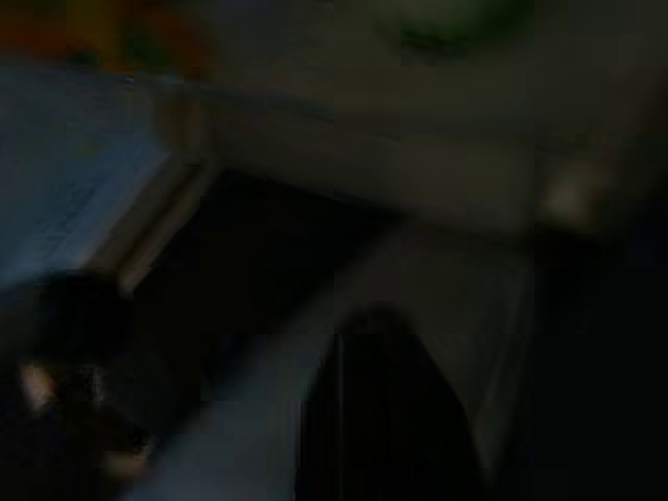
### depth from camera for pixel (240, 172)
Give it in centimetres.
Pixel (240, 172) lies at roughly 87.2 centimetres from the camera.

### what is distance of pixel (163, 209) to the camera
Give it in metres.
The distance from the camera to pixel (163, 209) is 0.873 metres.

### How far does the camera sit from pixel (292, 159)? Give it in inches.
The range from the camera to pixel (292, 159) is 32.3 inches.

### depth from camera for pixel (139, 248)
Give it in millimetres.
The z-distance from the camera to pixel (139, 248) is 860 millimetres.

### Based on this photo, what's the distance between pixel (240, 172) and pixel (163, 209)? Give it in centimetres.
The real-world distance between pixel (240, 172) and pixel (163, 209) is approximately 17.7 centimetres.

